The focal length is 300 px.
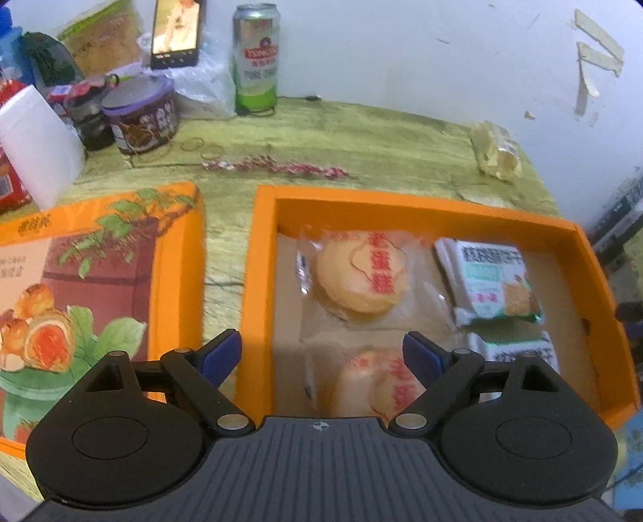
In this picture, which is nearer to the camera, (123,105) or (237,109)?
(123,105)

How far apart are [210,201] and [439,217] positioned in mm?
230

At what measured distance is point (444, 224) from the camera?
0.266 m

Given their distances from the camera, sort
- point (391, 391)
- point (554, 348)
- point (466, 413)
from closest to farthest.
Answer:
point (466, 413), point (391, 391), point (554, 348)

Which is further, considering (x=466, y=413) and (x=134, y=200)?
(x=134, y=200)

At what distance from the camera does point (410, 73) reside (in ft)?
1.297

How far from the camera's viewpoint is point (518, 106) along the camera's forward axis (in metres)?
0.409

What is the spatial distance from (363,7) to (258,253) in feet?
1.251

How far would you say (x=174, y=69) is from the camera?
12.34 inches

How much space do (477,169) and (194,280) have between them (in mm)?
402

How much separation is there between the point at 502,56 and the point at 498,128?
132 mm

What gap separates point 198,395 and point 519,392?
3.44 inches

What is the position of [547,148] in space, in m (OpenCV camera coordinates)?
(0.477, -0.242, 0.471)

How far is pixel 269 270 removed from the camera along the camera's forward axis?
20.5 cm

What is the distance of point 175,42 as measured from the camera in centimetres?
29.6

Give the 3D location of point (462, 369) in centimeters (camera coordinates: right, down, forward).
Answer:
(4.5, 3.4, 8.5)

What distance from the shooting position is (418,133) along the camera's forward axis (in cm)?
42.0

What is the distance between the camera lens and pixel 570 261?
0.287m

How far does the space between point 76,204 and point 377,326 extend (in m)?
0.323

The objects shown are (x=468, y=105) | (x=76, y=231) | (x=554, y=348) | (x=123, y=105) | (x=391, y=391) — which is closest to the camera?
(x=391, y=391)

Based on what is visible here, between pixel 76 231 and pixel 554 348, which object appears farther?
pixel 554 348

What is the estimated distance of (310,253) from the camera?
24.9cm

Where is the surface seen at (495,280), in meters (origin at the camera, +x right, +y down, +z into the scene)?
(0.154, 0.015, 0.236)
